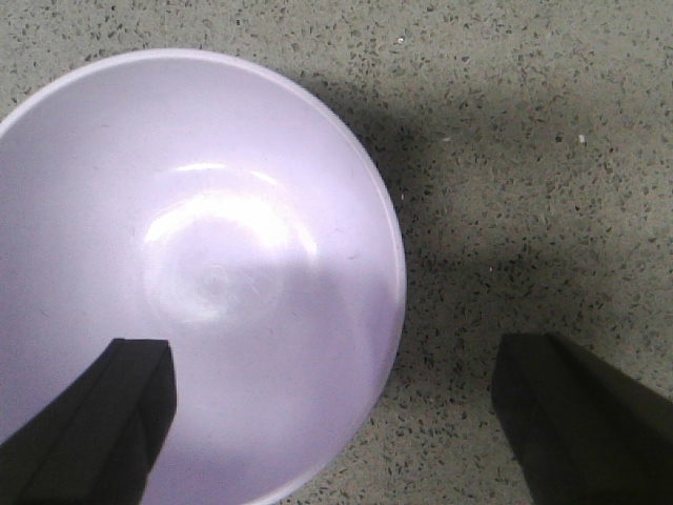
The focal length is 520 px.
distance from camera to the spot at column 181, row 479:
15.5 cm
camera-to-spot at column 27, row 311 distance:
16.4 cm
the spot at column 146, row 61 z distance from camera:
15.5 cm
the spot at column 526, row 237 distance from viewpoint:
20.7 cm
farther from camera (the spot at column 314, row 470 vs the spot at column 320, row 348):
the spot at column 320, row 348
the spot at column 310, row 377 camera range:
17.5 cm
